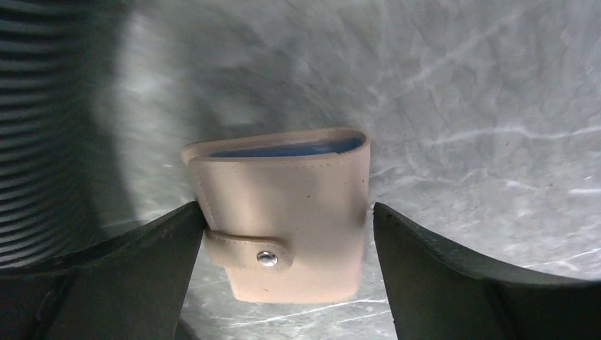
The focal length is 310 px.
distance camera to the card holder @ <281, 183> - 0.12 m.
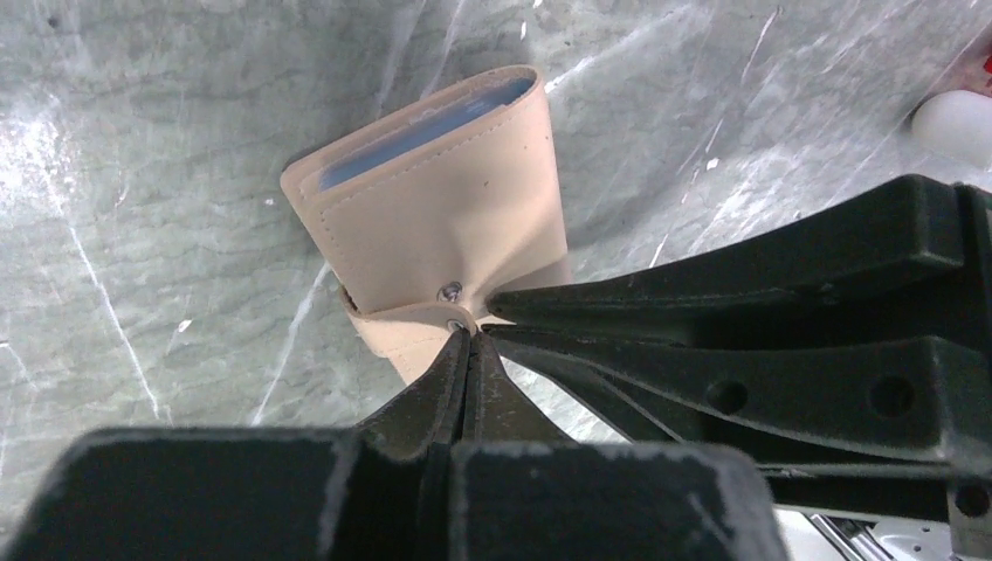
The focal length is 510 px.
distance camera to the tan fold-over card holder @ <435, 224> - 0.14 m.
